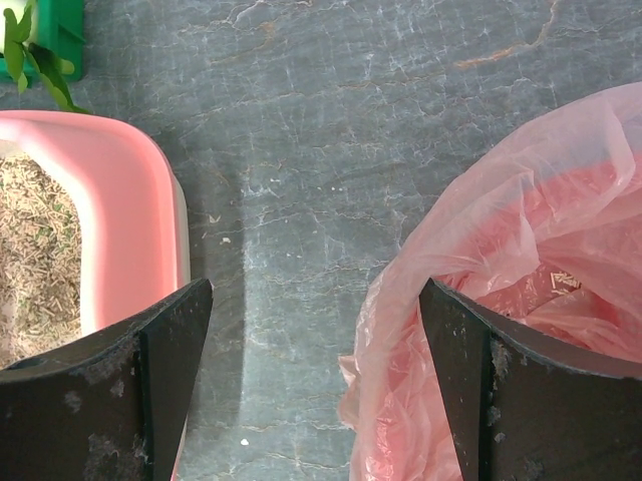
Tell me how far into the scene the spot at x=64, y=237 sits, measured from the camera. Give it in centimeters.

Approximately 39.7 centimetres.

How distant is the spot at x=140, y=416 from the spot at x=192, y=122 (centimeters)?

Approximately 35.3 centimetres.

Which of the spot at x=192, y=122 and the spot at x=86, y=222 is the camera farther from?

The spot at x=192, y=122.

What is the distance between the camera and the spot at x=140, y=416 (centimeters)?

Approximately 9.2 centimetres.

